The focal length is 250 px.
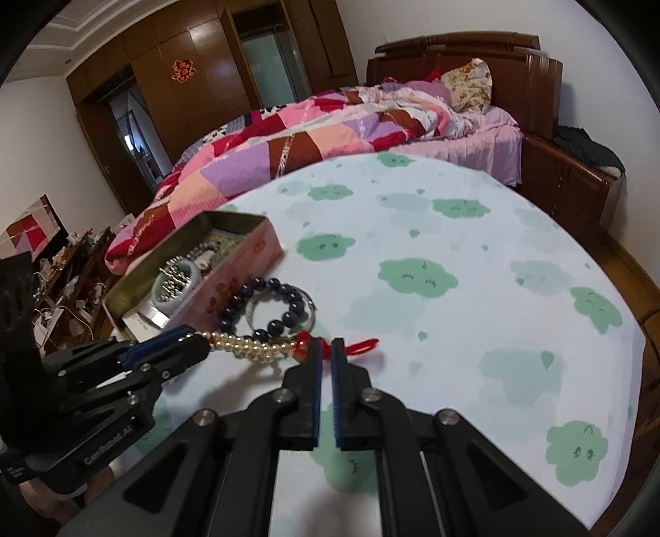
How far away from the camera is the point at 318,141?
809 millimetres

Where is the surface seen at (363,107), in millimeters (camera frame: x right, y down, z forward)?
(194, -818, 971)

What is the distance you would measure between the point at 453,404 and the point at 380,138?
95.2 cm

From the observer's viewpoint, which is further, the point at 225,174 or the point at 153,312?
the point at 225,174

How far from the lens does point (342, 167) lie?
399 millimetres

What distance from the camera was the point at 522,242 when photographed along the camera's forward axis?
0.636ft

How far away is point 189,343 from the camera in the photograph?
140 mm

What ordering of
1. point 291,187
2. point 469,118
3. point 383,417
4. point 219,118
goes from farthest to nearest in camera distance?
point 219,118, point 469,118, point 291,187, point 383,417

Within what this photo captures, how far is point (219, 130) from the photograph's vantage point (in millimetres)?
1634

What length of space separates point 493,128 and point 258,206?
1.215 m

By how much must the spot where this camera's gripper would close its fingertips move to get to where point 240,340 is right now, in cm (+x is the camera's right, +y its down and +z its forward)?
(-5.7, 0.3, 3.4)

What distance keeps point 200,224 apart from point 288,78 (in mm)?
3941

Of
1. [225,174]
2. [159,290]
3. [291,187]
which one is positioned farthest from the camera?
[225,174]

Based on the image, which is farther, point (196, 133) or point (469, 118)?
point (196, 133)

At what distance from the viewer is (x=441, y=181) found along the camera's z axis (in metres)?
0.300

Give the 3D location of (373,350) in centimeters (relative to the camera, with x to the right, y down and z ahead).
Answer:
(3.7, 5.0, 17.5)

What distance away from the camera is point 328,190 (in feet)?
1.168

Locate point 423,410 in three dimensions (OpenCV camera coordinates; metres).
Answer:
(0.063, 0.080, 0.133)

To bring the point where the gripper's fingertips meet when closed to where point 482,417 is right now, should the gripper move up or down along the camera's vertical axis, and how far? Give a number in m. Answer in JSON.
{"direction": "down", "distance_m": 0.046}

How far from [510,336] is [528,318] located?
1.00 inches

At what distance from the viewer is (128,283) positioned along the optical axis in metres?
0.258

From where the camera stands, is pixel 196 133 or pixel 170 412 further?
pixel 196 133

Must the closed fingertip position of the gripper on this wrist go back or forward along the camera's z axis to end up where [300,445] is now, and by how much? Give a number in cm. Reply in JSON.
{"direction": "back", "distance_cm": 6.4}

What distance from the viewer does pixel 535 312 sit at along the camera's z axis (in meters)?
0.145

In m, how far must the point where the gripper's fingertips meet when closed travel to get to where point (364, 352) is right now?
0.056

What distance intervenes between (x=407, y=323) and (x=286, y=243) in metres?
0.177

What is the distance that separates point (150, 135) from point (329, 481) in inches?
211.02
